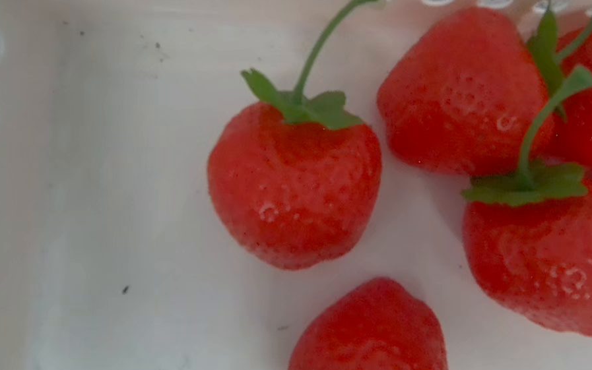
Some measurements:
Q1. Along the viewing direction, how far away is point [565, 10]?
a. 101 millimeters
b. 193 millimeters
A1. a. 101 millimeters

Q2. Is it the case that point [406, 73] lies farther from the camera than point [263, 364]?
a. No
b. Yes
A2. a. No

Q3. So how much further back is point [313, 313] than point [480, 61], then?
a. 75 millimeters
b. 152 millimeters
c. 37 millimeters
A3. c. 37 millimeters

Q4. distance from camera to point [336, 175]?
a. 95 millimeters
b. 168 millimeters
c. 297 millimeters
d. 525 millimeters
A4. a. 95 millimeters

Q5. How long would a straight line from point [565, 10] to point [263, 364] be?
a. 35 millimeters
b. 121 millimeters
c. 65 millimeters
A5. b. 121 millimeters

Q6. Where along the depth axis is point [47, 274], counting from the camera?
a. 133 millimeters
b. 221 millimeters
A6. a. 133 millimeters

